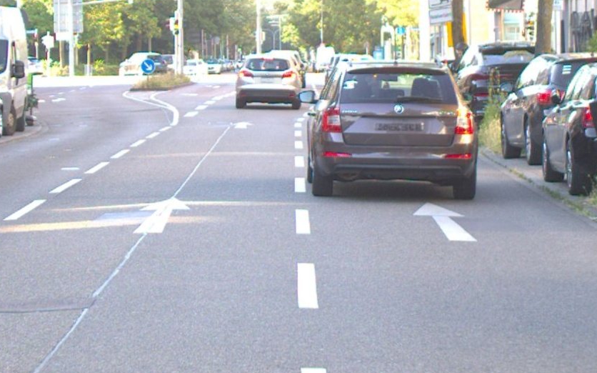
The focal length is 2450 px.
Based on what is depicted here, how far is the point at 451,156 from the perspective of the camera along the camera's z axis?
24649mm

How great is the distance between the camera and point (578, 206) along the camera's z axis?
83.8 feet

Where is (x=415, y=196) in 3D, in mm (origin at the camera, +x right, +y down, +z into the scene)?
(1255, 109, 26468)

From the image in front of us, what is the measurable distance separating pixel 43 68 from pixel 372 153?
25.4 m

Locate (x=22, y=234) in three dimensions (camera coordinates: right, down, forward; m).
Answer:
(-2.39, 0.41, 21.18)

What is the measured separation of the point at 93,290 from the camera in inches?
631

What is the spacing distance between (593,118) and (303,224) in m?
5.75

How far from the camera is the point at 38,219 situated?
23.0m

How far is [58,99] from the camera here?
59.5m

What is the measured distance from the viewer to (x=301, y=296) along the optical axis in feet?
52.0

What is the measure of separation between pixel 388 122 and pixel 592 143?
10.4 feet

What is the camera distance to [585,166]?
26844 millimetres

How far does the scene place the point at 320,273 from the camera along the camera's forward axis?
56.7 feet

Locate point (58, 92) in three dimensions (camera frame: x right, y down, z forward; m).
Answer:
(-5.87, -2.27, 59.64)

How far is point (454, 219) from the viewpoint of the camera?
75.5 feet
